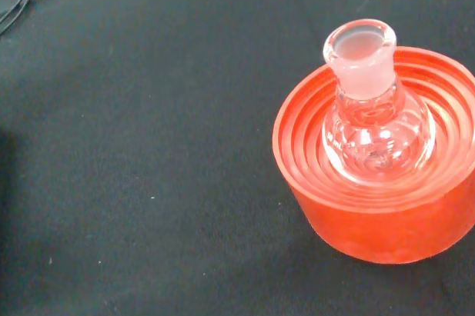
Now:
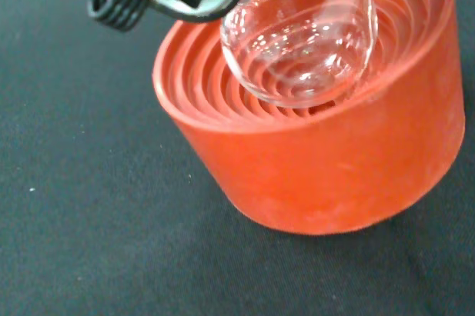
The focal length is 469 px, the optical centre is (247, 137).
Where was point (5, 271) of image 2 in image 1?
[143, 262]
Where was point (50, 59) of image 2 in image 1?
[146, 78]
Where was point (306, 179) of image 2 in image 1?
[381, 237]
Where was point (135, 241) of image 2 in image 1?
[242, 250]
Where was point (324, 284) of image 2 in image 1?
[383, 298]
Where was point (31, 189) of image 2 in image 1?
[152, 197]
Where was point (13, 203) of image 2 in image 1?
[138, 207]
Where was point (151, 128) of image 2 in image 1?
[243, 158]
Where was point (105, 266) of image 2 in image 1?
[221, 266]
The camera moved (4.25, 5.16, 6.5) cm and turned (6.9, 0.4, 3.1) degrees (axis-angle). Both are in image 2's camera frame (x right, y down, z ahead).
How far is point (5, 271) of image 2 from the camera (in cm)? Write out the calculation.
In image 1: (143, 262)
Lens distortion: small
Without the rotation = (143, 262) rotated by (-6.9, -0.4, -3.1) degrees = (144, 331)
Disparity in x = 144 - 5 = 139 px
Pixels from centre = 144 - 247 = -103 px
Depth = (focal length * move right - pixels from centre * move ahead) / disparity = (469 * 4.25 - (-103) * 6.5) / 139 = (1993.25 - (-669.5)) / 139 = 2662.75 / 139 = 19.2 cm
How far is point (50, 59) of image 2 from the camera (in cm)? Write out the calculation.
In image 1: (146, 78)
Lens distortion: small
Without the rotation = (146, 78) rotated by (-6.9, -0.4, -3.1) degrees = (142, 140)
Disparity in x = 142 - 50 = 92 px
Pixels from centre = 142 - 247 = -105 px
Depth = (focal length * move right - pixels from centre * move ahead) / disparity = (469 * 4.25 - (-105) * 6.5) / 92 = (1993.25 - (-682.5)) / 92 = 2675.75 / 92 = 29.1 cm
